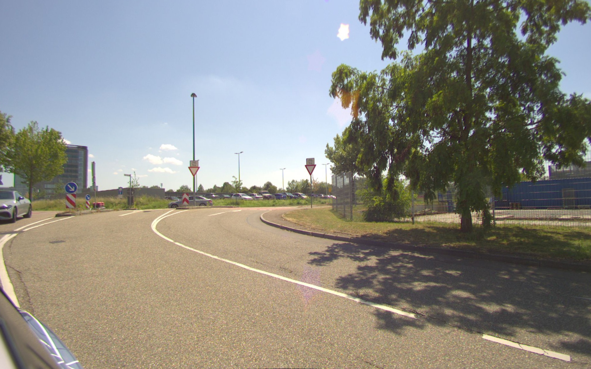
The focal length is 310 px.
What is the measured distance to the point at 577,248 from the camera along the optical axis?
19.9 ft

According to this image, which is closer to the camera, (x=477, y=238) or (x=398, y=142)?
(x=477, y=238)

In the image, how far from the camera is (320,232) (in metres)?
9.60

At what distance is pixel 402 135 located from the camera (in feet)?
31.9

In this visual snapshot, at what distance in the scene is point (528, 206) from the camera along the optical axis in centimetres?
885

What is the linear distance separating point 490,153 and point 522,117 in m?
1.93

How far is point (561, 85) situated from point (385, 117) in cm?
366

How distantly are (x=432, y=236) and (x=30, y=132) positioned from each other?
1717 inches

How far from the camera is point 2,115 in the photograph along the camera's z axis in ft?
68.0

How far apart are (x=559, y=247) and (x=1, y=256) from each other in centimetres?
1207

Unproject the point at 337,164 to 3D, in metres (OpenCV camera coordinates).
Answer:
(4.53, -1.73, 29.67)

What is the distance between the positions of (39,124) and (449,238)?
142 feet

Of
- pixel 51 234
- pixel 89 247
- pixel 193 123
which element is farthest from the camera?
pixel 193 123

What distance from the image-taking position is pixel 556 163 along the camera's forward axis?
8.43 metres

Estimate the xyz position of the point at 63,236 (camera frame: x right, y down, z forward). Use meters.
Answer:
(-7.25, 1.65, 9.79)

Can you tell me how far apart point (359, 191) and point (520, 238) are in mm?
6427

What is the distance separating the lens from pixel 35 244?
8.61m

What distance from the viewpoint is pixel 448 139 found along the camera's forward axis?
883 cm

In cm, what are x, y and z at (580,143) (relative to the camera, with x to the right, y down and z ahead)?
(668, -90, 707)

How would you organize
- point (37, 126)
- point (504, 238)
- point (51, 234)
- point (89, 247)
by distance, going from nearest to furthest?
point (504, 238) < point (89, 247) < point (51, 234) < point (37, 126)

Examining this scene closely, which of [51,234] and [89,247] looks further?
[51,234]

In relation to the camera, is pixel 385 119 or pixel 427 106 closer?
pixel 427 106

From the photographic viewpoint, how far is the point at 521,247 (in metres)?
6.41
